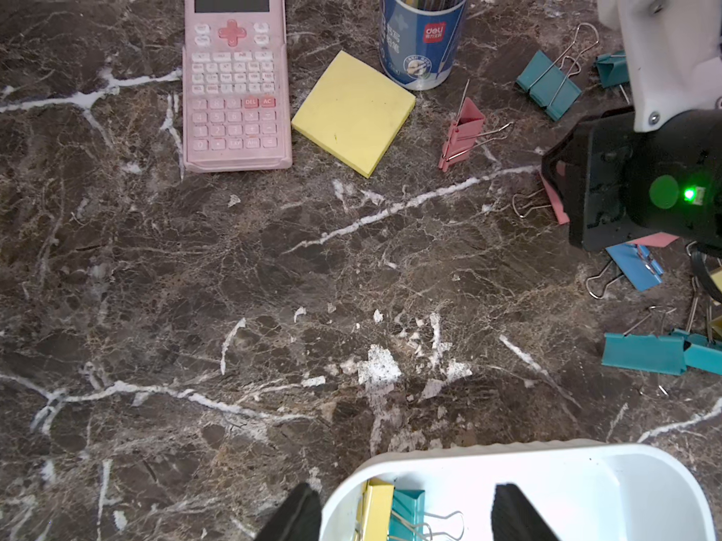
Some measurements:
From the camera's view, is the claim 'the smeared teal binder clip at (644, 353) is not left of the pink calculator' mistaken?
no
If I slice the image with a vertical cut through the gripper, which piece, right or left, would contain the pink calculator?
left
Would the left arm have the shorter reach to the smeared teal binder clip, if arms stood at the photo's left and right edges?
no
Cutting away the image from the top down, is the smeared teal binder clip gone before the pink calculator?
no
